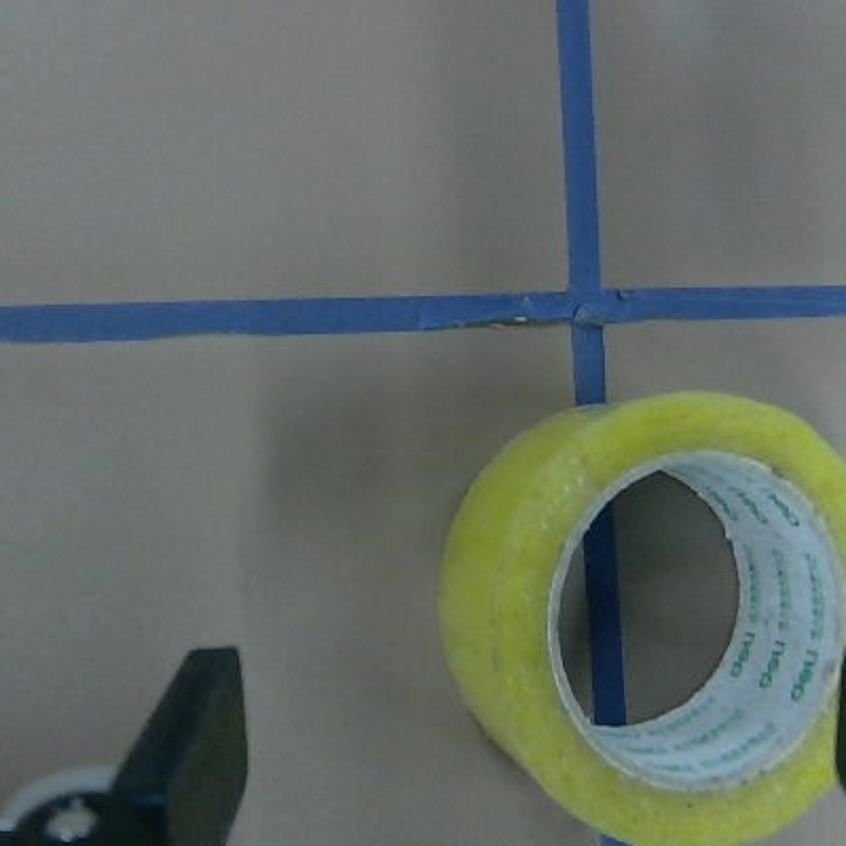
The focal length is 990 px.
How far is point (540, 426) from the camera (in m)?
0.28
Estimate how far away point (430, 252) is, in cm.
27.7
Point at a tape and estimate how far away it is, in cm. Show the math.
Pixel: (726, 768)
Opposite edges: (577, 815), (746, 400)
Size in the image = √((746 - 577)² + (815 - 400)²) = 448 px
Physical size ≈ 10.8 cm
Depth = focal length · physical size / size in the image = 990 · 10.8 / 448 = 23.9 cm
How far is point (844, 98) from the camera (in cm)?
31.2
